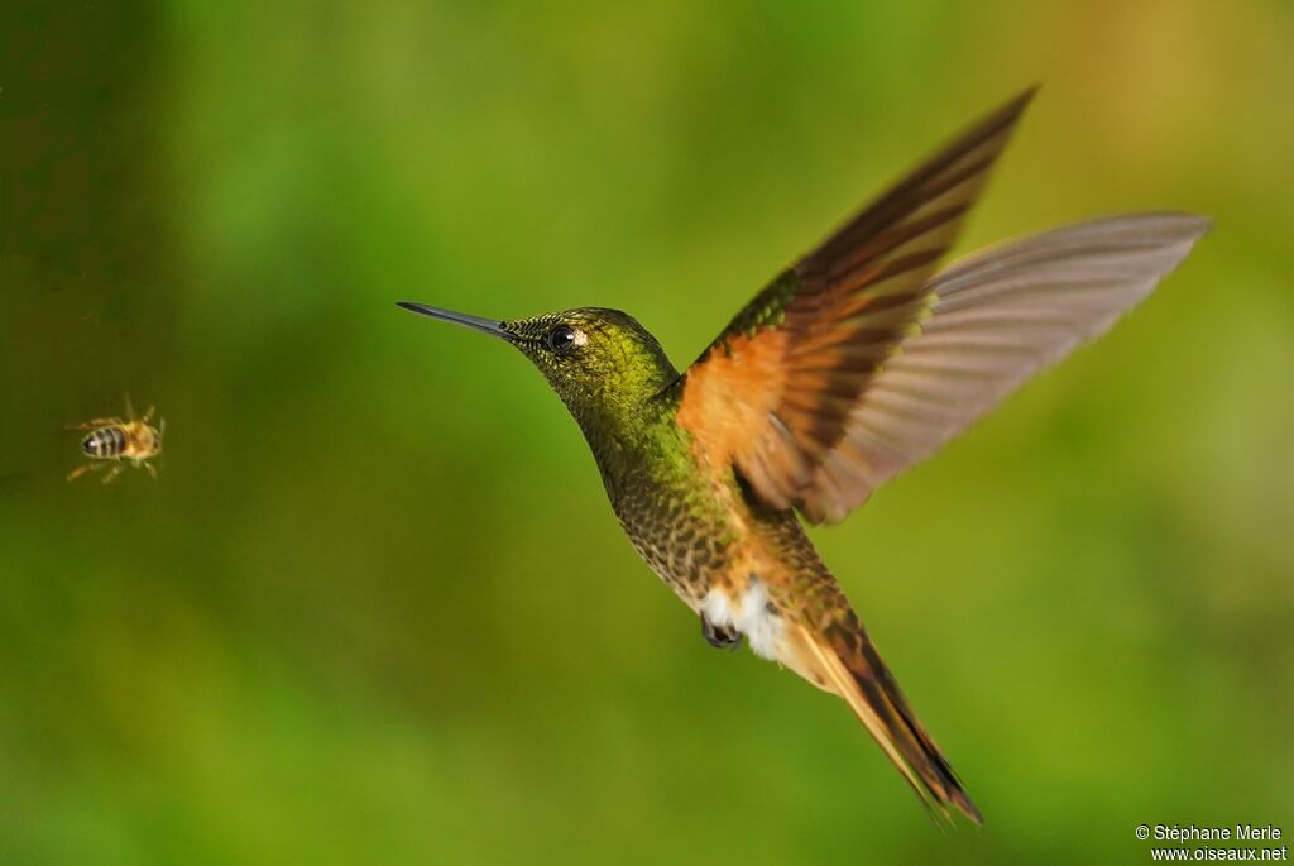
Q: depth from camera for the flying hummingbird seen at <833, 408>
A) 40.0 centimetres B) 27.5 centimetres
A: B
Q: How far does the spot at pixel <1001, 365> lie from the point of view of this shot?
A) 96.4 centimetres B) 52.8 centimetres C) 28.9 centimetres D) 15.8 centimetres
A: C
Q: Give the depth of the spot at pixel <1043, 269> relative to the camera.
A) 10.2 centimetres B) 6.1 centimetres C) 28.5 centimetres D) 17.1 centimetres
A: C
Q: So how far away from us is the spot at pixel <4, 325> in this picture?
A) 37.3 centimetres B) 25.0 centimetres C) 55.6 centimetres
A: A
